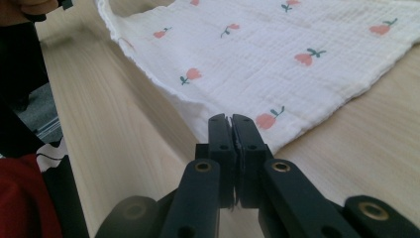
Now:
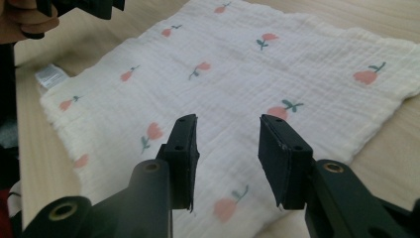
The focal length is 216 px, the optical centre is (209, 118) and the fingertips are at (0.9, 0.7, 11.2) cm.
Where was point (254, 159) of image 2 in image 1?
[287, 89]
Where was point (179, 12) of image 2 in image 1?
out of view
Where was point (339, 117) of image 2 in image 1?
[357, 59]
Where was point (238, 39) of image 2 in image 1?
[264, 4]
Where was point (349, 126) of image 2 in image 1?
[366, 64]
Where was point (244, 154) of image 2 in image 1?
[277, 86]
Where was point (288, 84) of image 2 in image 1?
[311, 37]
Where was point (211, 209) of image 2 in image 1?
[254, 121]
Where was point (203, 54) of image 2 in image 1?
[232, 17]
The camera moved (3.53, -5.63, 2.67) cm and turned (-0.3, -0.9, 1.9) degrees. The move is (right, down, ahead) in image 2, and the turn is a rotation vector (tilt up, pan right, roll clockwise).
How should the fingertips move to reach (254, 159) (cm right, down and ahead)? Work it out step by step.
Same point in image 1: (287, 89)
Lens distortion: small
Without the rotation = (287, 89) rotated by (0.3, 0.9, -1.9) degrees = (290, 85)
Disparity in y = 85 - 159 = -74 px
Pixels from centre = 85 - 118 = -33 px
Depth = (focal length * move down - pixels from centre * move ahead) / disparity = (216 * (-5.63) - (-33) * 2.67) / (-74) = (-1216.08 - (-88.11)) / (-74) = -1127.97 / (-74) = 15.2 cm
Right of the camera = (x - centre x) * depth / focal length = (254 - 209) * 15.2 / 216 = 3.2 cm
Down from the camera = (y - centre y) * depth / focal length = (159 - 118) * 15.2 / 216 = 2.9 cm
From the fingertips = (right, down, depth) - fingertips = (3.2, 2.9, 15.2) - (0.9, 0.7, 11.2) = (2.3, 2.2, 4.0) cm
Between the fingers? no
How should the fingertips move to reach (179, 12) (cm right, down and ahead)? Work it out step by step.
Same point in image 1: out of view, so can't triangulate
Depth ~ 30.8 cm
Right of the camera ~ -4.3 cm
Down from the camera ~ -15.3 cm
From the fingertips = (right, down, depth) - fingertips = (-4.3, -15.3, 30.8) - (0.9, 0.7, 11.2) = (-5.2, -16.0, 19.6) cm
Between the fingers? no
